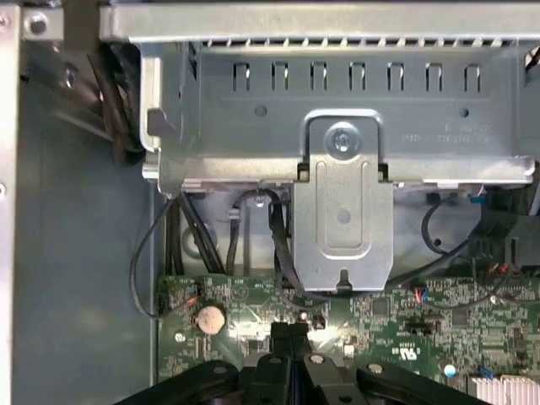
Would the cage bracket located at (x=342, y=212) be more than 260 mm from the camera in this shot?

No.

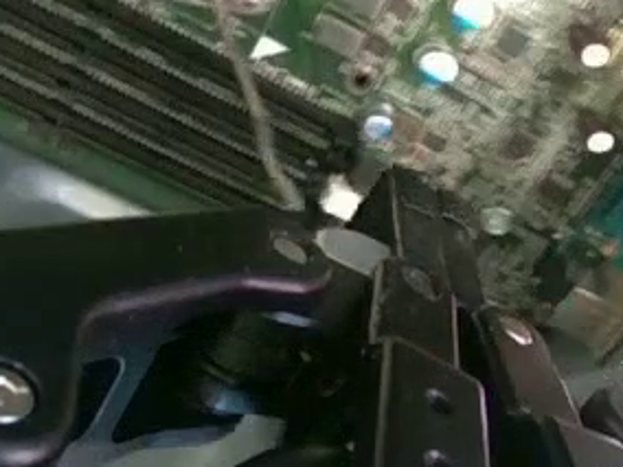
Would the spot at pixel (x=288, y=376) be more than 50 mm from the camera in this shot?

Yes.

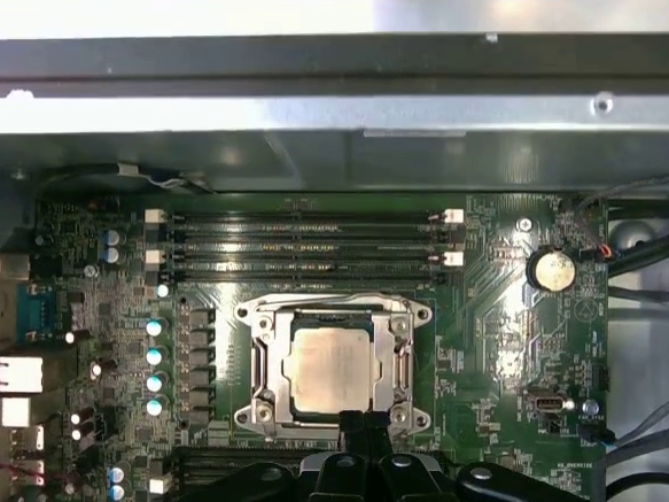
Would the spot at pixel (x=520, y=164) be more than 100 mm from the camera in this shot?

Yes.

